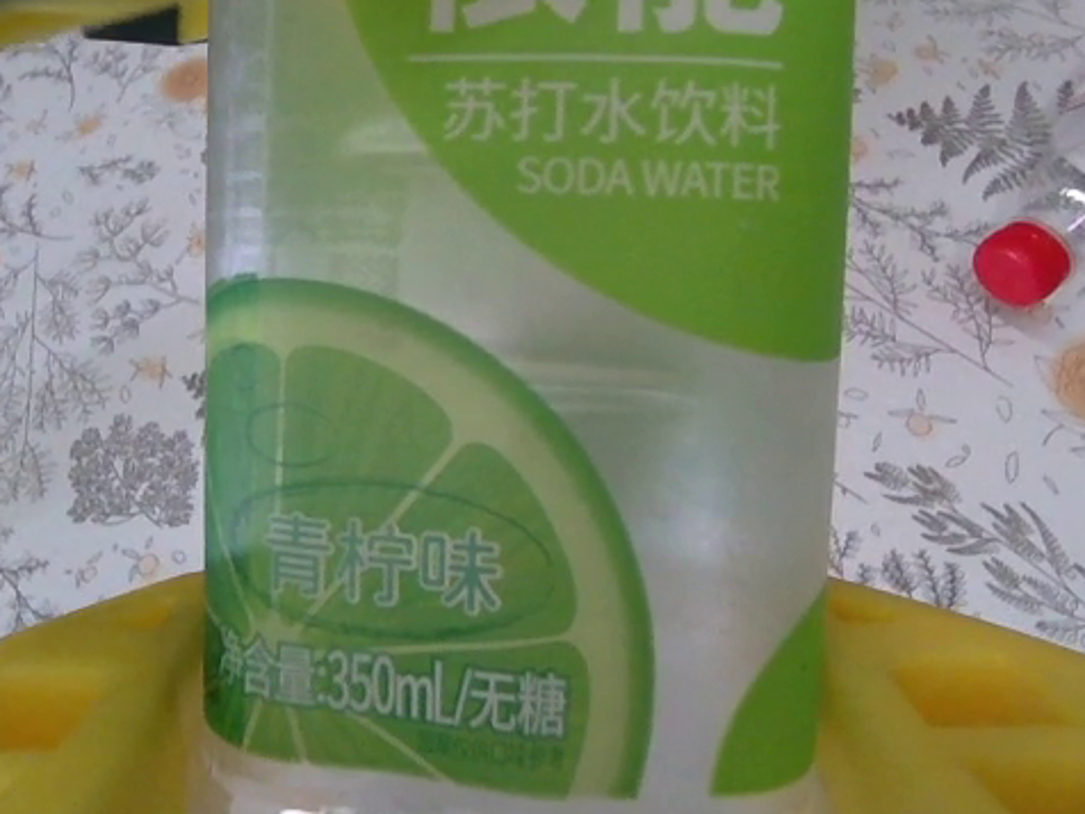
[request] To grasp the red cap, what opening width is needed? Tell me briefly.
[reply] 0.032 m
